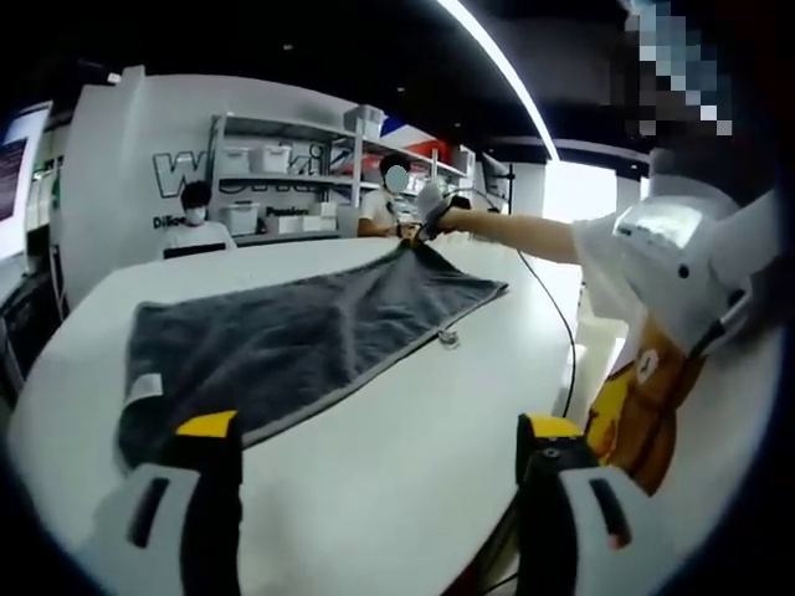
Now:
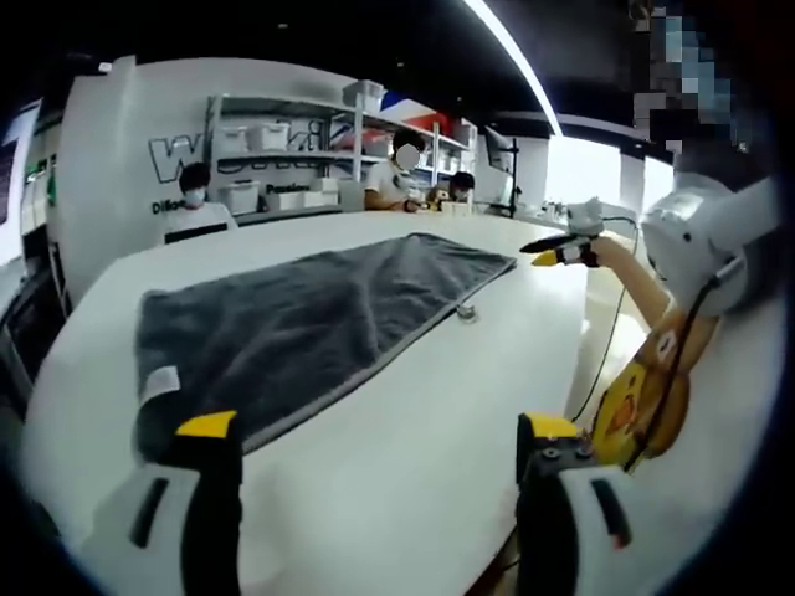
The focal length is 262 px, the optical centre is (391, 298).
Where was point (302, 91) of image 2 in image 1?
[304, 114]
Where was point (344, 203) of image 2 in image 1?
[342, 228]
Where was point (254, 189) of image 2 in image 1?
[253, 210]
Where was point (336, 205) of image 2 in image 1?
[333, 230]
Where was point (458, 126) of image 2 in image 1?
[457, 152]
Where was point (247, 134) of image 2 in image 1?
[249, 155]
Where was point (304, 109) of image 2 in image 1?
[306, 133]
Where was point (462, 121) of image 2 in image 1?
[461, 147]
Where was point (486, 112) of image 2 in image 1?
[483, 138]
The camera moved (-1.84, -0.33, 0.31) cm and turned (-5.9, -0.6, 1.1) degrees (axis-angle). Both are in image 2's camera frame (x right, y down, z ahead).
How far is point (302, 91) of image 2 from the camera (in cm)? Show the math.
Match in image 1: (304, 114)
Lens distortion: too large to triangulate
Depth ≈ 228.0 cm
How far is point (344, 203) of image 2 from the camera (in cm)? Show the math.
Match in image 1: (342, 228)
Lens distortion: small
Corrected for the turn = (342, 228) rotated by (5.9, 0.6, -1.1) degrees = (342, 199)
Disparity in y = 199 - 203 = -4 px, too small to triangulate
Depth ≈ 241.2 cm
